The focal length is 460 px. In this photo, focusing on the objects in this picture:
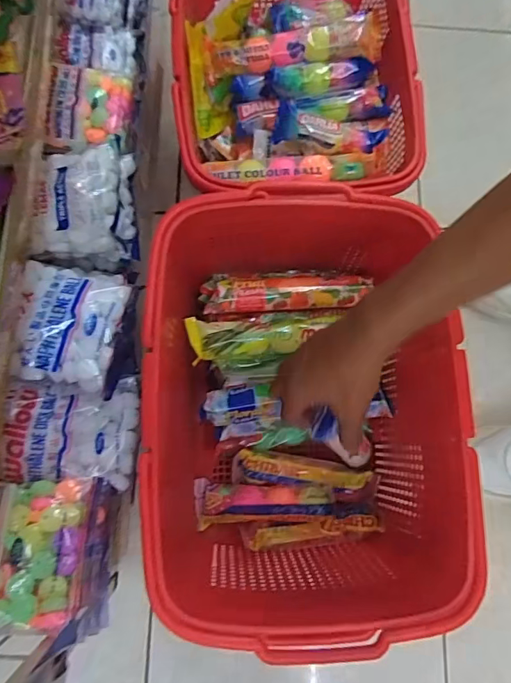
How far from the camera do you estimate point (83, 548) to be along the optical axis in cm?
40.2

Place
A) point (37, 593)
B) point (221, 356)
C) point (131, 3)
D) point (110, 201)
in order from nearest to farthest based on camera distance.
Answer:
point (37, 593) < point (110, 201) < point (221, 356) < point (131, 3)

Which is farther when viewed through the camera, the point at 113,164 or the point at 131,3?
the point at 131,3

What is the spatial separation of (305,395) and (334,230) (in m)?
0.197

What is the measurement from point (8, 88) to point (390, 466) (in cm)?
53.0

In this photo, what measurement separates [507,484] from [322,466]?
0.869 feet

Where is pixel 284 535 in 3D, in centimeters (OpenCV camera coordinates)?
(3.5, 23.1, 54.9)

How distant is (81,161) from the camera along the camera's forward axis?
0.458 metres

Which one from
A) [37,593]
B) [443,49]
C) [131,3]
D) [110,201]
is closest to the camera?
[37,593]

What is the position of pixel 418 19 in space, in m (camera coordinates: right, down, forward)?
(0.297, -0.586, 0.837)

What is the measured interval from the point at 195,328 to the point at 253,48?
1.192ft

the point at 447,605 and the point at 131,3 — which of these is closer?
the point at 447,605

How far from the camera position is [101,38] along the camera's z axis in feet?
1.830

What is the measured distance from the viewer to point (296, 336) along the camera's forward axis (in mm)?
517

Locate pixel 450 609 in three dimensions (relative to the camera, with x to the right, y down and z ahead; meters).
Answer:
(0.161, 0.220, 0.380)

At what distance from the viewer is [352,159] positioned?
1.751 ft

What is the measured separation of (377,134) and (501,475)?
0.479 metres

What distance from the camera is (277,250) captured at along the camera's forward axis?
54.4 centimetres

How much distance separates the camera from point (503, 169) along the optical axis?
806 mm

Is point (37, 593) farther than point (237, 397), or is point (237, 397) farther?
point (237, 397)

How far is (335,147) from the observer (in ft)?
1.867

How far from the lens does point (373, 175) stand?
0.535m

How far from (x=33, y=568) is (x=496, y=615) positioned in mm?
613
